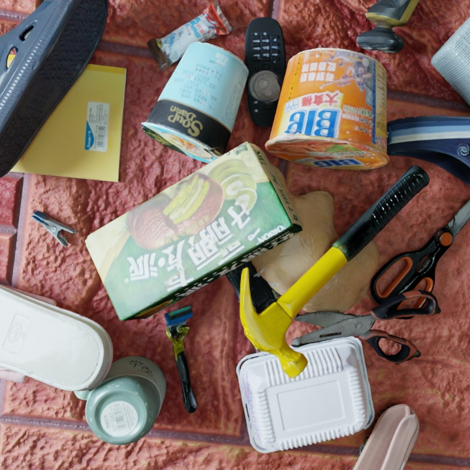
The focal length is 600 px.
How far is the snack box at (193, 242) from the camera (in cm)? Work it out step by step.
Opposite edges: (102, 283), (284, 183)
Actual size across the view ≈ 24.8 cm
Size in the image = √((284 − 102)² + (283 − 183)²) = 208 px
Distance from the camera = focal length × actual size / size in the image = 600 × 24.8 / 208 = 71.5 cm
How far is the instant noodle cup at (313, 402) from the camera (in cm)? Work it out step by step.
Opposite edges: (243, 406), (369, 382)
Actual size across the view ≈ 16.9 cm
Size in the image = √((369 − 243)² + (406 − 382)²) = 128 px
Distance from the camera = focal length × actual size / size in the image = 600 × 16.9 / 128 = 79.2 cm
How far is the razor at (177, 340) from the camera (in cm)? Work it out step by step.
Opposite edges: (184, 306), (189, 413)
Actual size across the view ≈ 13.9 cm
Size in the image = √((189 − 184)² + (413 − 306)²) = 107 px
Distance from the camera = focal length × actual size / size in the image = 600 × 13.9 / 107 = 77.9 cm
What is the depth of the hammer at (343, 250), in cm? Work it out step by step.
Opposite edges: (421, 167), (284, 373)
Actual size across the view ≈ 29.4 cm
Size in the image = √((421 − 284)² + (373 − 167)²) = 247 px
Distance from the camera = focal length × actual size / size in the image = 600 × 29.4 / 247 = 71.4 cm
